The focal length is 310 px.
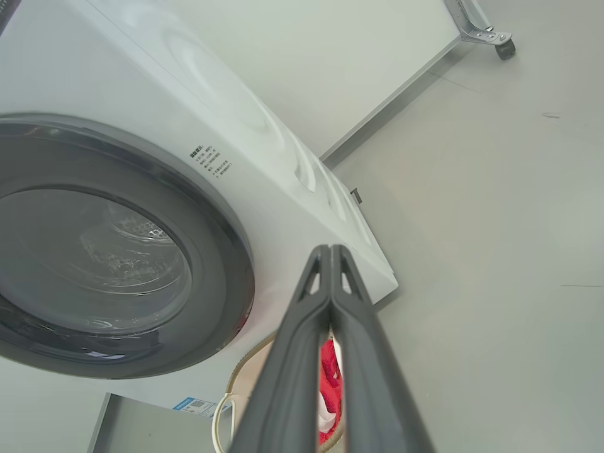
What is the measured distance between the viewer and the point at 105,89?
1.193 ft

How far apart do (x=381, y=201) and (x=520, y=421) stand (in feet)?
1.978

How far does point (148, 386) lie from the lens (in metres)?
0.651

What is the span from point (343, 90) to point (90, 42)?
775 mm

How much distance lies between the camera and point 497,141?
68.6cm

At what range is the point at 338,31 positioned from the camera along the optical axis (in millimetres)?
901

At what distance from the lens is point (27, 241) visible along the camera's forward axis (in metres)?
0.461

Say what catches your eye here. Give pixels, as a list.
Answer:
- door (80, 251)

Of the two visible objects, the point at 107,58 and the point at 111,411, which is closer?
the point at 107,58

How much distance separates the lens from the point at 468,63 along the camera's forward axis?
0.967 metres

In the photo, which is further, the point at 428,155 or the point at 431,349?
the point at 428,155

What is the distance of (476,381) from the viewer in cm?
42.8

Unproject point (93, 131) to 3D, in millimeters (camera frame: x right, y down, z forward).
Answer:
(-237, -108, 365)

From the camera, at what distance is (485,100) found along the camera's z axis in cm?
80.0

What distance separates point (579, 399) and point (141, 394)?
79.0 cm

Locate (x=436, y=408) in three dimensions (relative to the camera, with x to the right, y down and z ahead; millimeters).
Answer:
(209, 283, 445)

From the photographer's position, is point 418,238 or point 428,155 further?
point 428,155

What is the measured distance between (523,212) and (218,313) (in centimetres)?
56.6
